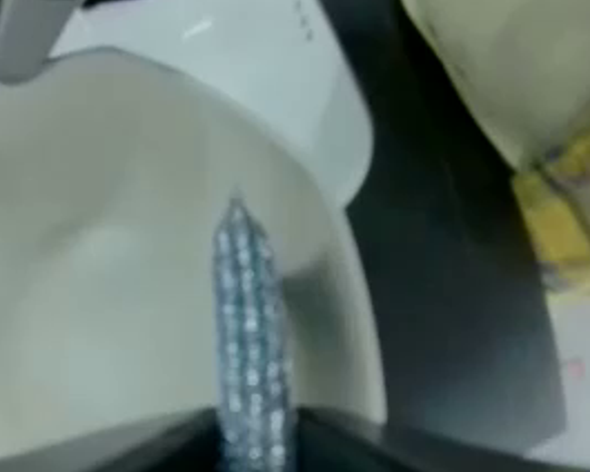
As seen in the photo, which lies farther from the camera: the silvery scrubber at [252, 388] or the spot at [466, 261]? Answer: spot at [466, 261]
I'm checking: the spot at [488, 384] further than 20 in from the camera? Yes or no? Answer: no
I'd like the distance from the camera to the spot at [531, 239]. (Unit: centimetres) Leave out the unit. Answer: 21.8
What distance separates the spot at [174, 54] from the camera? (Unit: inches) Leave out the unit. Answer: 11.8
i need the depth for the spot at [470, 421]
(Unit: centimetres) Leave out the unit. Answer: 19.2
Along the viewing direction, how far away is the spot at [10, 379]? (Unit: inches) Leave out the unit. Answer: 7.2
